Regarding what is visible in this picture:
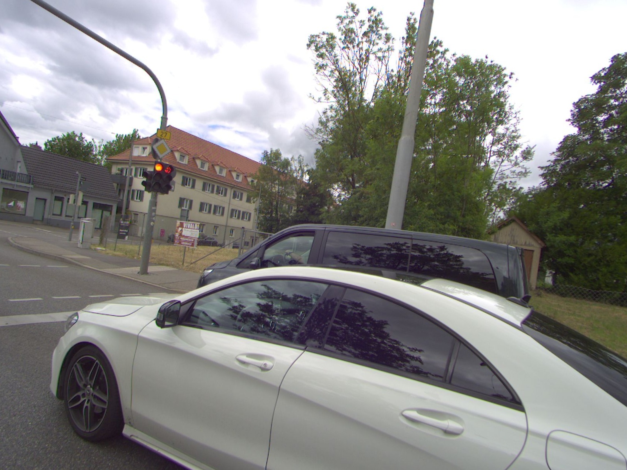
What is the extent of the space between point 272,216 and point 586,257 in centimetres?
3013

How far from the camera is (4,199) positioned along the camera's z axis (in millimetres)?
37321

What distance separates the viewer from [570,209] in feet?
68.3

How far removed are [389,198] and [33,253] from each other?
39.8ft

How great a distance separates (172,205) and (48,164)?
14737 mm

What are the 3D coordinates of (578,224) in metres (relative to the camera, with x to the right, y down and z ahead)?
(13.67, -0.50, 20.47)

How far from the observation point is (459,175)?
11906mm

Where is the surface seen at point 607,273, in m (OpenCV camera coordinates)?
(14.62, 1.88, 19.77)

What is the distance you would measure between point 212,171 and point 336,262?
2268 inches

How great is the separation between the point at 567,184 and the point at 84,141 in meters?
51.6

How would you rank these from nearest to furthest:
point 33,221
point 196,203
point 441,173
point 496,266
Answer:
point 496,266, point 441,173, point 33,221, point 196,203

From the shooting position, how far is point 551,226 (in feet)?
67.4

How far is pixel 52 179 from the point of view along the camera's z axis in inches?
1499

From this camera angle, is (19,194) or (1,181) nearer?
(1,181)

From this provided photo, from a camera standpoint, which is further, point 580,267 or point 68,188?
point 68,188

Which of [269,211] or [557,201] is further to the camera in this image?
[269,211]

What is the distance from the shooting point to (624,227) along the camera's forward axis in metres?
20.1

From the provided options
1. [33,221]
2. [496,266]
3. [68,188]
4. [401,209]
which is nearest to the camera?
[496,266]

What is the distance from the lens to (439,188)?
12.9 metres

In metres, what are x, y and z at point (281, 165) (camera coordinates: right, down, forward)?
(-3.54, -7.29, 42.62)

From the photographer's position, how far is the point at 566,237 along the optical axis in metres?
20.0

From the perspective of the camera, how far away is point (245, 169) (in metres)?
66.7

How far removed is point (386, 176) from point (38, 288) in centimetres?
843
